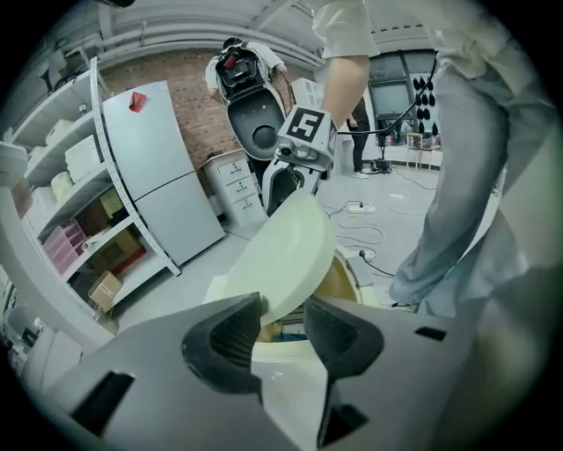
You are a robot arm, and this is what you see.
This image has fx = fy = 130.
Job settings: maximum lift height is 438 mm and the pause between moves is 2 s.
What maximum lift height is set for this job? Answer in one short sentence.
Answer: The maximum lift height is 438 mm.
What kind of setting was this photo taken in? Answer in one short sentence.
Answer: It was taken indoors, in a room with a light-coloured floor.
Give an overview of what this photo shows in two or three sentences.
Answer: A gripper in the foreground is near a pale, rounded object, with another gripper carrying a black-and-white marker just beyond it. People stand nearby in a bright room, with storage furniture along the left side and cables on the floor.
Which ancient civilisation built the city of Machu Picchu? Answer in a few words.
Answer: The Inca
Please give distance of point (x=173, y=269) from the bin at (x=339, y=283).
Answer: 48.5 in
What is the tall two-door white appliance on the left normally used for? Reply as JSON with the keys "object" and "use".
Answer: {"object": "fridge", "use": "keeping food and drinks cold"}
